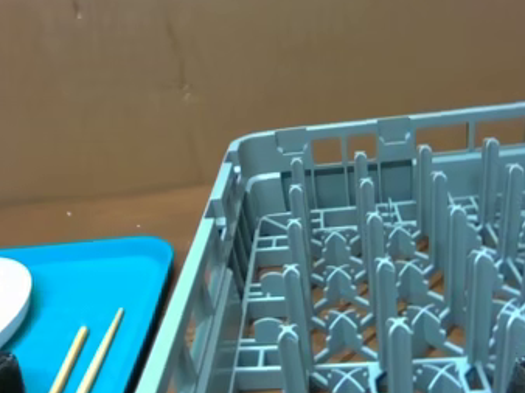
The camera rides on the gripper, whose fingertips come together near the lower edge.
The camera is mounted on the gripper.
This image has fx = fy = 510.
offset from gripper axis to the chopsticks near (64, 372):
left 14.4 cm and down 19.4 cm
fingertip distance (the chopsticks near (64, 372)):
31.6 cm
